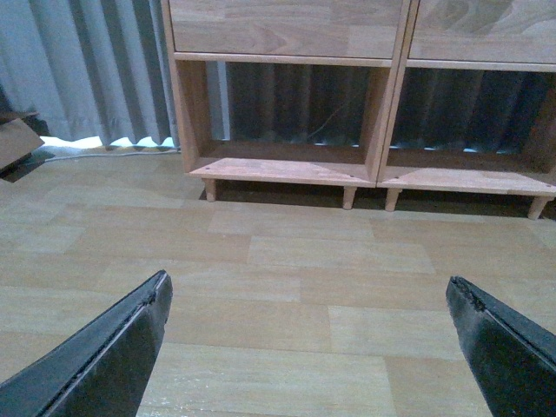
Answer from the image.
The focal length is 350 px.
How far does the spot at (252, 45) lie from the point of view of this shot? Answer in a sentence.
I'd estimate 84.9 centimeters.
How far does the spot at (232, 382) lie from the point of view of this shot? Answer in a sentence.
I'd estimate 64.5 centimeters.
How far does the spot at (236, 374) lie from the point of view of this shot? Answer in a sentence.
I'd estimate 65.8 centimeters.
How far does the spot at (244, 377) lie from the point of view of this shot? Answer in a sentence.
I'd estimate 65.4 centimeters.
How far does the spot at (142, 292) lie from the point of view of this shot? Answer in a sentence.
I'd estimate 8.6 centimeters.
